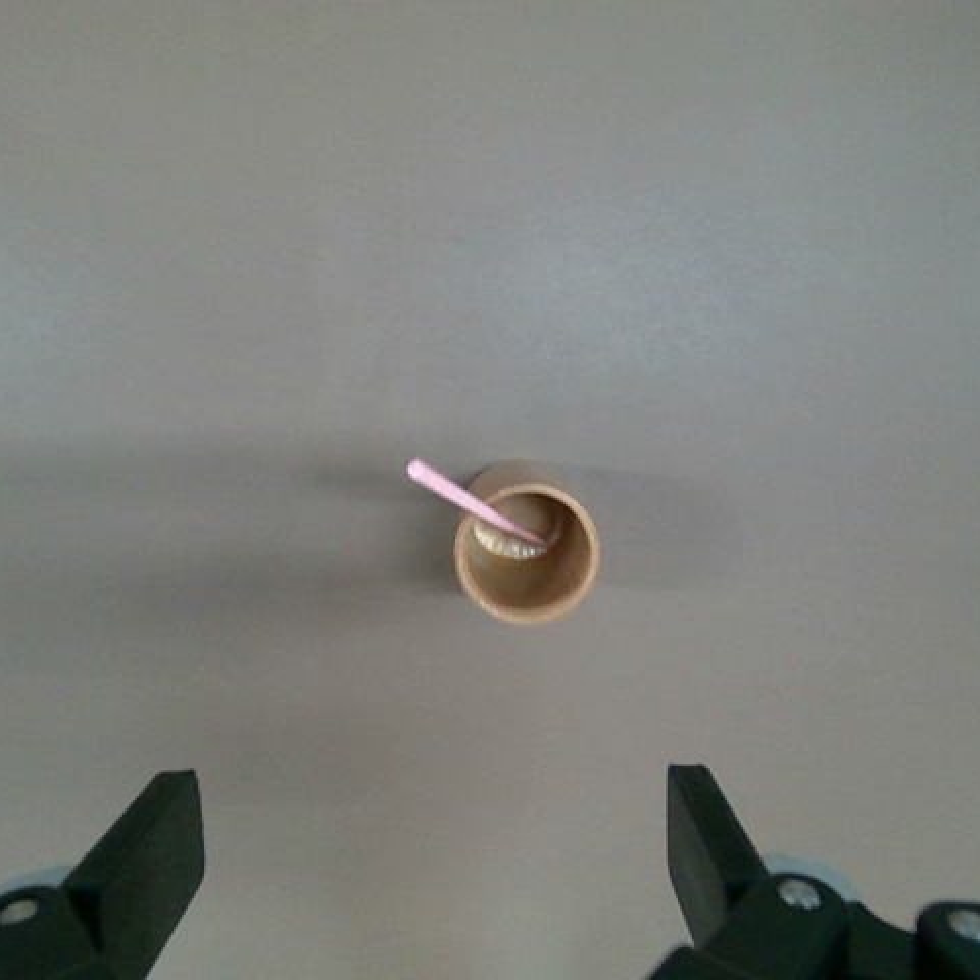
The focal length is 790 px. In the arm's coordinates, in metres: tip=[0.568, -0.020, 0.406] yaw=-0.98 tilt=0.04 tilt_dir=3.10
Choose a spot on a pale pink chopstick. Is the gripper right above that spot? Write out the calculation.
Pale pink chopstick: at (472, 501)
Going straight down, the gripper lands at: (474, 525)
Offset right in the image ≈ 0.001 m
Offset up in the image ≈ 0.015 m
Image right, in the arm's axes = (cos(yaw), sin(yaw)) = (cos(-0.98), sin(-0.98)) = (0.557, -0.830)
Image up, in the arm's axes = (-sin(yaw), cos(yaw)) = (0.830, 0.557)
Move = offset right · image right + offset up · image up = 0.001 · (0.557, -0.830) + 0.015 · (0.830, 0.557) = (0.013, 0.008) m
Target = tip + move = (0.568, -0.020) + (0.013, 0.008) = (0.581, -0.012) m
Distance to move = √(0.013² + 0.008²) = 0.015 m
Lined up (within 0.02 m)? 0.015 < 0.02, so yes
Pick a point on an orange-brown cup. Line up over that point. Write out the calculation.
Orange-brown cup: at (527, 554)
Going straight down, the gripper lands at: (474, 525)
Offset right in the image ≈ 0.034 m
Offset up in the image ≈ -0.042 m
Image right, in the arm's axes = (cos(yaw), sin(yaw)) = (cos(-0.98), sin(-0.98)) = (0.557, -0.830)
Image up, in the arm's axes = (-sin(yaw), cos(yaw)) = (0.830, 0.557)
Move = offset right · image right + offset up · image up = 0.034 · (0.557, -0.830) + (-0.042) · (0.830, 0.557) = (-0.016, -0.052) m
Target = tip + move = (0.568, -0.020) + (-0.016, -0.052) = (0.552, -0.072) m
Distance to move = √((-0.016)² + (-0.052)²) = 0.054 m
Already lined up (within 0.02 m)? 0.054 ≥ 0.02, so no
